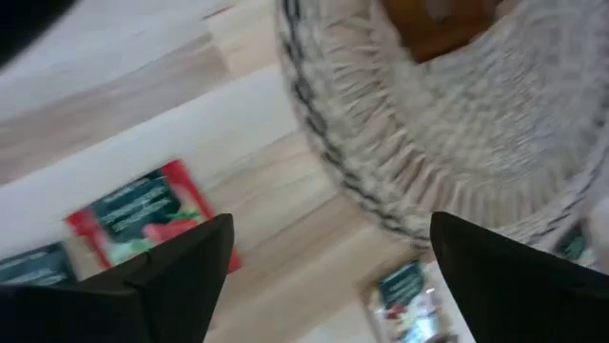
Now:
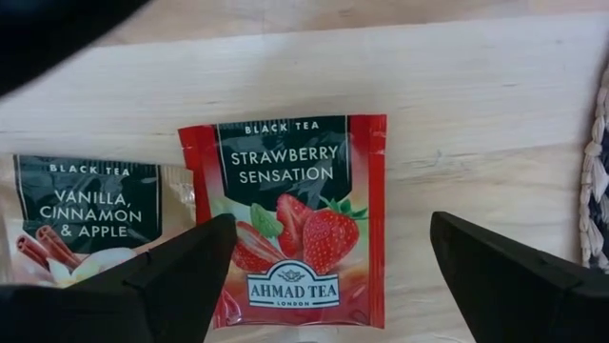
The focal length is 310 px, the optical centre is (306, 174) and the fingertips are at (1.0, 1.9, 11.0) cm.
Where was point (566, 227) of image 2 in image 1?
[320, 173]
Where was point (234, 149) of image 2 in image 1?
[105, 214]
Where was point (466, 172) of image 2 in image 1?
[247, 168]
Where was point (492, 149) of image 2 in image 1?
[254, 150]
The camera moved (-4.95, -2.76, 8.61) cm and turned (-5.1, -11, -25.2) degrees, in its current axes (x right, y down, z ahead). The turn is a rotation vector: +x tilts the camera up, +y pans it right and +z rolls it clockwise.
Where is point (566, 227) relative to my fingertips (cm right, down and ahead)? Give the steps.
In image 1: (320, 173)
Lens distortion: small
Without the rotation = (320, 173) rotated by (5.1, 11, 25.2) degrees = (384, 165)
Shift in x = 384 - 566 = -182 px
Pixels from centre = 384 - 306 = 78 px
Depth = (focal length · move right - pixels from centre · move ahead) / shift = (310 · (-4.95) - 78 · 8.61) / (-182) = (-1534.5 - 671.58) / (-182) = -2206.08 / (-182) = 12.1 cm
Right of the camera ≈ 10.3 cm
Down from the camera ≈ 2.1 cm
Offset = (right, down, depth) - fingertips = (10.3, 2.1, 12.1) - (1.0, 1.9, 11.0) = (9.3, 0.2, 1.1) cm
Between the fingers? no
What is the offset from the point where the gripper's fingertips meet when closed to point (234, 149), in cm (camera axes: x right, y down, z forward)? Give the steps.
In image 1: (105, 214)
Lens distortion: too large to triangulate
Estimated depth ≈ 9.9 cm
Right of the camera = (x - centre x) · depth / focal length = (234 - 306) · 9.9 / 310 = -2.3 cm
Down from the camera = (y - centre y) · depth / focal length = (149 - 174) · 9.9 / 310 = -0.8 cm
Offset = (right, down, depth) - fingertips = (-2.3, -0.8, 9.9) - (1.0, 1.9, 11.0) = (-3.3, -2.7, -1.1) cm
Between the fingers? no
